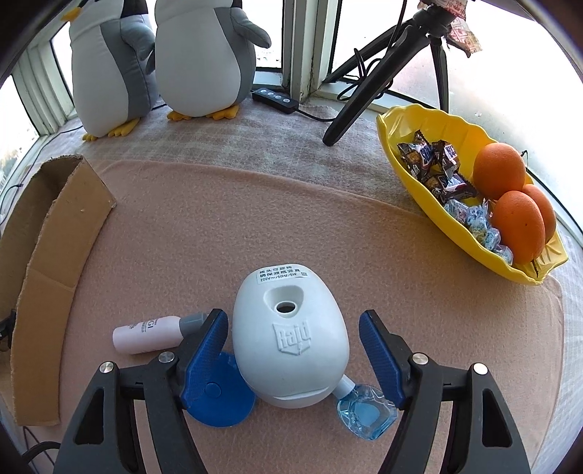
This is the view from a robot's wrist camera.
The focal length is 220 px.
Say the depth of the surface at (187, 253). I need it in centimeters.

It's roughly 15 cm from the lens.

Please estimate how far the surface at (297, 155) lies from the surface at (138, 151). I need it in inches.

Around 8 in, point to point.

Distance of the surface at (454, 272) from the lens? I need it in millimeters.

156 mm from the camera.

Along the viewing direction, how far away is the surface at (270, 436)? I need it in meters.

0.11 m or so.

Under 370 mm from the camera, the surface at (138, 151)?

yes

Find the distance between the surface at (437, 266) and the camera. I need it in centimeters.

It's about 16 cm away.

